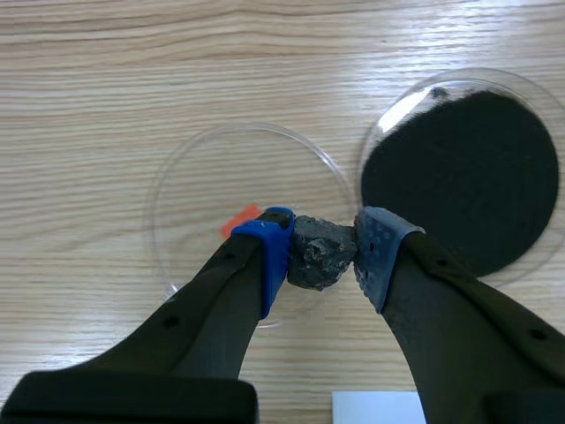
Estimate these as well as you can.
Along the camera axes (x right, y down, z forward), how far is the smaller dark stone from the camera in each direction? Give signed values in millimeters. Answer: (14, 10, 127)
